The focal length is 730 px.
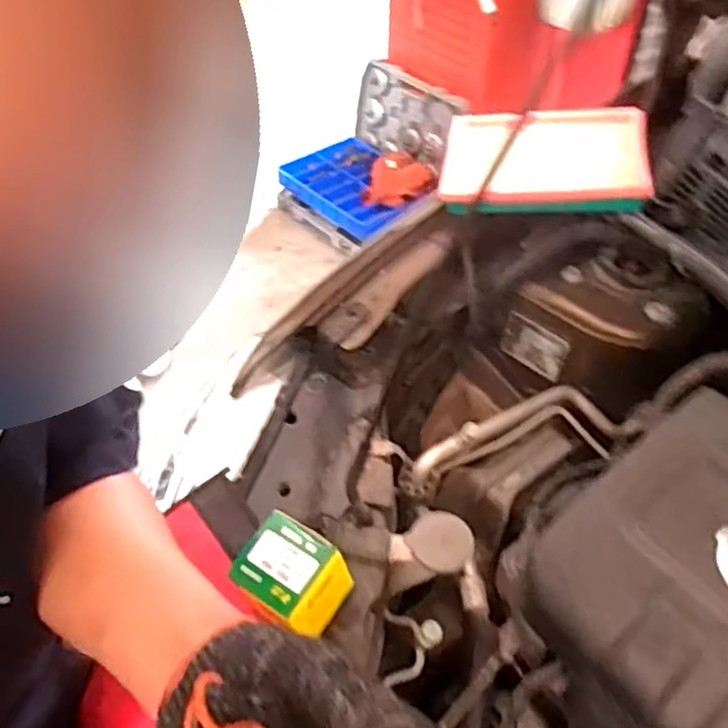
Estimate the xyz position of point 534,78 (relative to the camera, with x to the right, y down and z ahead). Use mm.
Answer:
(520, -869, 2220)

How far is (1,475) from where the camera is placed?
402mm

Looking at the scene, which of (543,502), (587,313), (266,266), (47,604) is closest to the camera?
(47,604)

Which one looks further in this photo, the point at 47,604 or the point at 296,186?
the point at 296,186

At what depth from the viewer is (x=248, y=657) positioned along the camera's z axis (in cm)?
32.8

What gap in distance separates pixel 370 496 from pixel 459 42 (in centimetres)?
185.7

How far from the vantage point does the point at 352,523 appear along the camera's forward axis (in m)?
0.71

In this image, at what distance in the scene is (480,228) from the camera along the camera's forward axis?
2.858ft

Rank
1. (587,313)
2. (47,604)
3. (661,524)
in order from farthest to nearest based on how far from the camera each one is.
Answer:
(587,313)
(661,524)
(47,604)

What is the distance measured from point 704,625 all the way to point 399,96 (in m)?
2.15

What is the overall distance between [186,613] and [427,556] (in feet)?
1.10

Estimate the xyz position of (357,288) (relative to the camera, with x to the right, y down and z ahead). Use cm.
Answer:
(-0.8, -8.6, 82.7)

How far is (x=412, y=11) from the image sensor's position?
87.26 inches

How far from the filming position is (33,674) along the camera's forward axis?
0.64 meters

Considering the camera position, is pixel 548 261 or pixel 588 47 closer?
pixel 548 261

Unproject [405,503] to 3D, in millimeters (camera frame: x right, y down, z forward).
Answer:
(44, 149, 783)

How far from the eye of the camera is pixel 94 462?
1.572 ft

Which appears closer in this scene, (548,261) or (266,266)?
(548,261)

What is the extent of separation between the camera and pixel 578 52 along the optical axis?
2083 millimetres

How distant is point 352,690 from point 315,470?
45.2 centimetres

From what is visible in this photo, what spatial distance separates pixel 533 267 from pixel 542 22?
1.56 metres

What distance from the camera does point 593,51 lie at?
203.5cm

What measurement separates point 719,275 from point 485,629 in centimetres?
42.6
